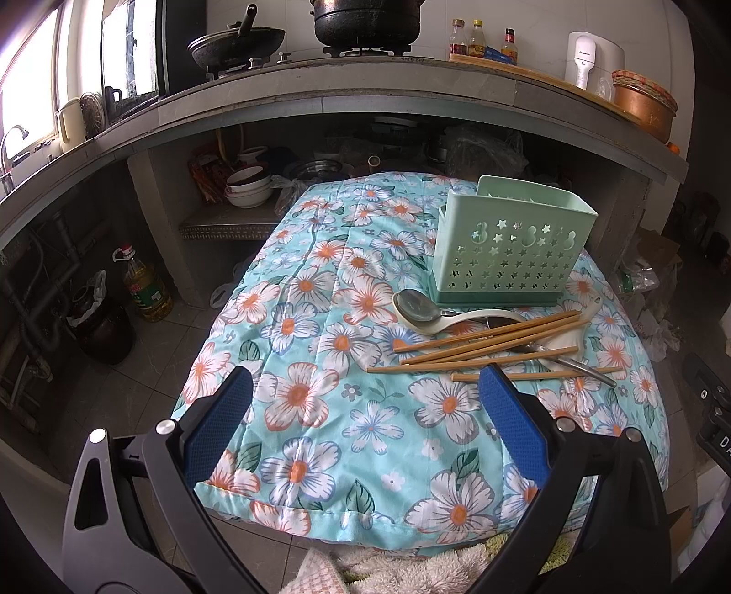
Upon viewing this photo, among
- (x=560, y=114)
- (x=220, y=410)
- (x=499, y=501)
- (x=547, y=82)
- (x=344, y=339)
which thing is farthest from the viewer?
(x=560, y=114)

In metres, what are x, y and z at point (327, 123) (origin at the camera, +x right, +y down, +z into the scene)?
(-0.153, -0.646, 0.938)

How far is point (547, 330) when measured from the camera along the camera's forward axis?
0.27m

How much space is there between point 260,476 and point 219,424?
153 millimetres

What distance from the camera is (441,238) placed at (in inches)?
11.52

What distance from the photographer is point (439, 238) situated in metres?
0.30

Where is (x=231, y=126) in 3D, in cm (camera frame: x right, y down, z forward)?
(-55.7, -67.5, 91.5)

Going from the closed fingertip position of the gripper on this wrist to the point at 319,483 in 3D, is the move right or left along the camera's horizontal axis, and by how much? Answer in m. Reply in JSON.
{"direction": "left", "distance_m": 0.037}

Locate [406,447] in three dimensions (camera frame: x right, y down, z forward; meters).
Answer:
(0.032, 0.125, 0.197)

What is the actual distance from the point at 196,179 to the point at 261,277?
2.433 ft

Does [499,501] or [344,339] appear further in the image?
[344,339]

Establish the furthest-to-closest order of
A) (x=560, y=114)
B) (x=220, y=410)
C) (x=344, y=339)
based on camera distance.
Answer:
1. (x=560, y=114)
2. (x=344, y=339)
3. (x=220, y=410)

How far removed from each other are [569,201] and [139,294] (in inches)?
50.55

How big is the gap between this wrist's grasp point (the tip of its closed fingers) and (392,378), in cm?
13.0

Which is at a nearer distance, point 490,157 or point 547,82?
point 547,82

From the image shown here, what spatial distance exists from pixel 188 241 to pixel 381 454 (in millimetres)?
965

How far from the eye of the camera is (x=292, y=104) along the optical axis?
0.48 meters

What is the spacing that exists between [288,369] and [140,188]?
0.87 metres

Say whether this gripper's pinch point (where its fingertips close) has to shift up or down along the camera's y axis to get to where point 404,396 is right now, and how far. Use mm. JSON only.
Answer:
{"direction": "down", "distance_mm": 59}

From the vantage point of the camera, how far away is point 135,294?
2.708ft

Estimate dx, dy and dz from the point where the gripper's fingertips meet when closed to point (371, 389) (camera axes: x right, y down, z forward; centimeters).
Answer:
(0.4, 5.2, 10.8)

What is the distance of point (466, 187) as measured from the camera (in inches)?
19.98

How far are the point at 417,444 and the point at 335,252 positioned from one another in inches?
10.39

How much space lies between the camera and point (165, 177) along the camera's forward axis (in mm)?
668

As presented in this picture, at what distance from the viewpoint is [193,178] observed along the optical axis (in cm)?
79.7

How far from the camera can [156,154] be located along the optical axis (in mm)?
601

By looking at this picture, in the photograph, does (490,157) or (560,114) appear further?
(490,157)
